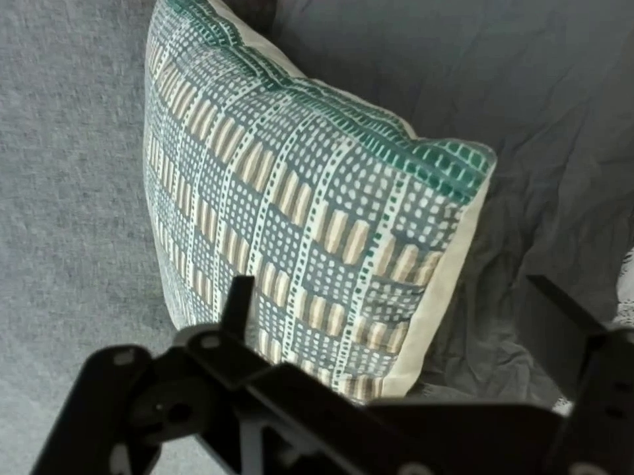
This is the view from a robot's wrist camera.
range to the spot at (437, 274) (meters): 0.254
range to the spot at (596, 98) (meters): 0.327
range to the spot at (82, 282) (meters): 0.756
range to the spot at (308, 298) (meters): 0.291
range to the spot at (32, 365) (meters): 0.843
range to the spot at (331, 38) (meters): 0.421
